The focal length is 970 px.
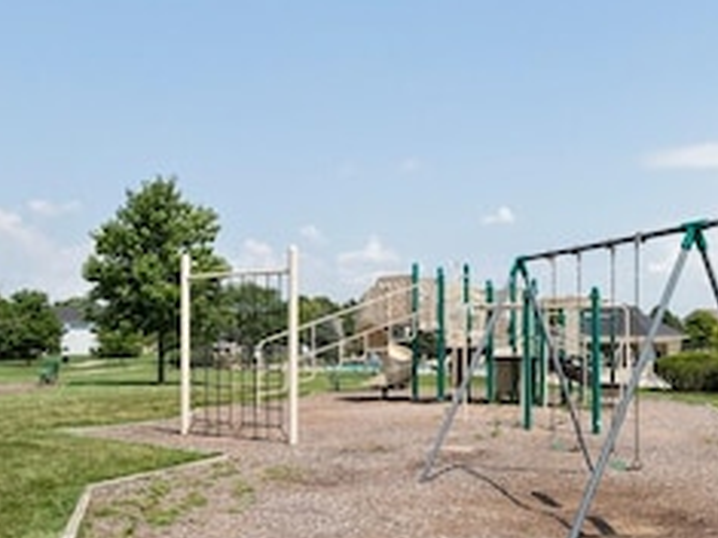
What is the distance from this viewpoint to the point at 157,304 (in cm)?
3614

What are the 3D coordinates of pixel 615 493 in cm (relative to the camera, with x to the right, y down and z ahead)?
(286, 252, 1035)

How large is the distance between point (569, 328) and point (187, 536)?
734 inches

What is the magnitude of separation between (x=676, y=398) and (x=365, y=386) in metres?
9.74

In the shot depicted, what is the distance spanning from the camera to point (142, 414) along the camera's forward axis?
2027 cm

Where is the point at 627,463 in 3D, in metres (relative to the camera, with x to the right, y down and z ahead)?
(3.63, 2.63, 12.52)

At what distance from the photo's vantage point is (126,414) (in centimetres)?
2022

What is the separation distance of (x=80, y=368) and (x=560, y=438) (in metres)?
42.3

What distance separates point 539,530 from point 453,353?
1820 centimetres

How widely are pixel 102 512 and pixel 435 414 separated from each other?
11117mm

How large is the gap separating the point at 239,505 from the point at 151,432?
7.05 meters

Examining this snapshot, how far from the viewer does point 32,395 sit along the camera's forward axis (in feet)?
86.6

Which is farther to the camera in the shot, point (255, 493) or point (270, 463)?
point (270, 463)

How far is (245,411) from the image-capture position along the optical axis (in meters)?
21.8

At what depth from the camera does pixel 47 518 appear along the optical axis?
927cm

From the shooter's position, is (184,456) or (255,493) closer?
(255,493)

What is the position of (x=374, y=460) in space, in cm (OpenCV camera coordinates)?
(25, 260, 1302)

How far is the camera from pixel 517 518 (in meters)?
9.11

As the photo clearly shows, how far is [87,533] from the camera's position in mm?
8852

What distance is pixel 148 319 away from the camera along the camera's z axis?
3688 centimetres
